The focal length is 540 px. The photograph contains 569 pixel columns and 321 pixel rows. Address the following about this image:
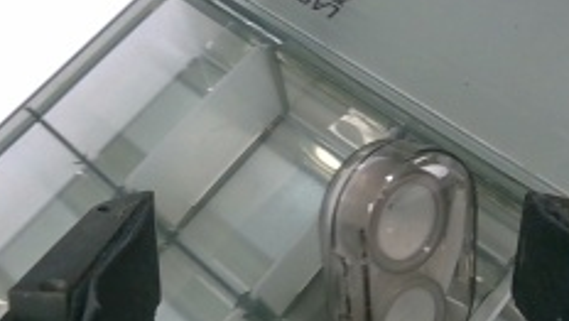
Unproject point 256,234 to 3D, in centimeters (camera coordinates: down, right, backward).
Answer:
(2.5, -0.9, -18.2)

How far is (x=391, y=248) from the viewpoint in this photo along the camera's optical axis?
0.132 m

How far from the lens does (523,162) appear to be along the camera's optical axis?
172 millimetres

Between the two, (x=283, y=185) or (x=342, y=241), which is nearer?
(x=342, y=241)

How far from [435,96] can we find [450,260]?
0.067m

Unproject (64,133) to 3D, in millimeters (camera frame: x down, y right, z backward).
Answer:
(-9, -74, -182)

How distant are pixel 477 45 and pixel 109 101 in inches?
5.26

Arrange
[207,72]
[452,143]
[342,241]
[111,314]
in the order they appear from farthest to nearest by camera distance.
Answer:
1. [207,72]
2. [452,143]
3. [342,241]
4. [111,314]

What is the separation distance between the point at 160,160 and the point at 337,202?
0.056m

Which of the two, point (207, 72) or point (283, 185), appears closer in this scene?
point (283, 185)

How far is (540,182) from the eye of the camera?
0.168m

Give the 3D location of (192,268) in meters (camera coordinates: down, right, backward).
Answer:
(0.037, -0.031, -0.179)

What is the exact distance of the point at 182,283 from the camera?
17.7 centimetres

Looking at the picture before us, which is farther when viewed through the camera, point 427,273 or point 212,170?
point 212,170

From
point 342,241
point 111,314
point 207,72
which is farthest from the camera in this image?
point 207,72

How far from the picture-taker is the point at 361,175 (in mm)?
132

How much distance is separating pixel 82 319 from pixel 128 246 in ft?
0.057

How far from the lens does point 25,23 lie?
0.241 m

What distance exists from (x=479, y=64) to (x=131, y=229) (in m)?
0.147

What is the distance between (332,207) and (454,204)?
32mm

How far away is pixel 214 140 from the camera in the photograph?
0.575 ft

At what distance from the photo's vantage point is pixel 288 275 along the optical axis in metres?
0.163

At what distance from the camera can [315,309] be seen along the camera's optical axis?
0.549 feet
